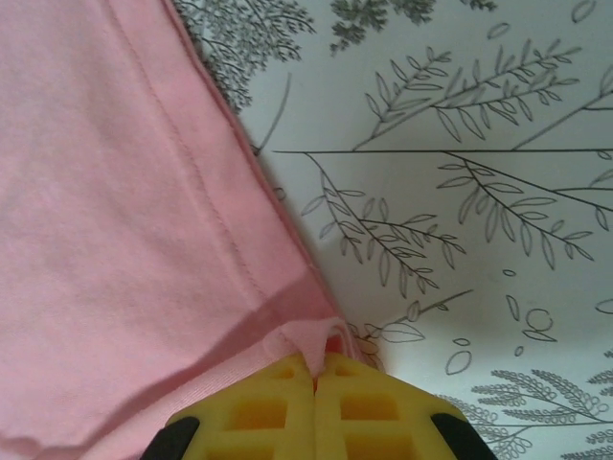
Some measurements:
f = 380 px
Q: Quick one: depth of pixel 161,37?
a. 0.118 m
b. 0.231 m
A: a
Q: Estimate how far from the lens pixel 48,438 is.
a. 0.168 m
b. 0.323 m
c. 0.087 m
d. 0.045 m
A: a
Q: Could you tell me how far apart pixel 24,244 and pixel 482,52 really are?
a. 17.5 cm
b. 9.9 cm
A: a
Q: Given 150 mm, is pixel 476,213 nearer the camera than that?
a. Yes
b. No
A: a
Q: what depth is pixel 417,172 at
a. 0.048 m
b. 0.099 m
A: b
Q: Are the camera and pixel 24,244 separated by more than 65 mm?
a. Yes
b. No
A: a
